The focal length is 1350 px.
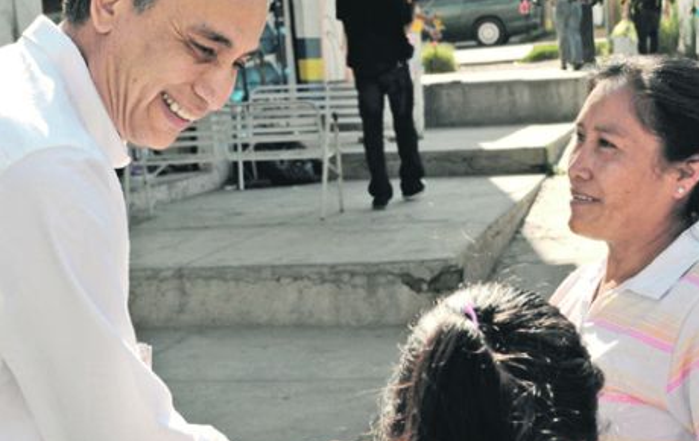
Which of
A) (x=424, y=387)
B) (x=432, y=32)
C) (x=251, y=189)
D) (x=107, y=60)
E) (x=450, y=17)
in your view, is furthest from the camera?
(x=450, y=17)

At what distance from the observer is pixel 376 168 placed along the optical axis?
950cm

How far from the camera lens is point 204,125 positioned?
34.2 feet

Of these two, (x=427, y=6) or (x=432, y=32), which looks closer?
(x=432, y=32)

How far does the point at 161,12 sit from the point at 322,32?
1173cm

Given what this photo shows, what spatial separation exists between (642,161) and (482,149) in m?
8.83

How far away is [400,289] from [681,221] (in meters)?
4.33

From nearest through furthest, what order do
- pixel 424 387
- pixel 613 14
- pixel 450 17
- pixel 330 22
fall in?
pixel 424 387 < pixel 330 22 < pixel 613 14 < pixel 450 17

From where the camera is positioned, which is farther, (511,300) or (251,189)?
(251,189)

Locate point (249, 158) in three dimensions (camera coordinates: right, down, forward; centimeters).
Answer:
(-73, -45, 983)

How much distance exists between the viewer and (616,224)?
9.41 ft

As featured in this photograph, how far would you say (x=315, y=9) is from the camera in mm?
13560

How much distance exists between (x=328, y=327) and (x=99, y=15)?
5182 mm

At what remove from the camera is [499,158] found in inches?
459

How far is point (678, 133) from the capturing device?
113 inches

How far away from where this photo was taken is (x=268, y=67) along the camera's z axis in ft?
41.9

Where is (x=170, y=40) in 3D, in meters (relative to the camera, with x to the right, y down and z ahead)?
(-0.29, -0.29, 2.19)

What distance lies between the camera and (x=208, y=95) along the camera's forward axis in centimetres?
226

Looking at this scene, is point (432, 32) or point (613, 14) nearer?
point (432, 32)

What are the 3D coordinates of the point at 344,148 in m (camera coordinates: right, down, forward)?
(-0.04, -0.55, 10.25)

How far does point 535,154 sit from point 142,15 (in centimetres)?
959

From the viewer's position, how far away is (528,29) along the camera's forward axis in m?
32.1

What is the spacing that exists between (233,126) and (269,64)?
2.05 metres
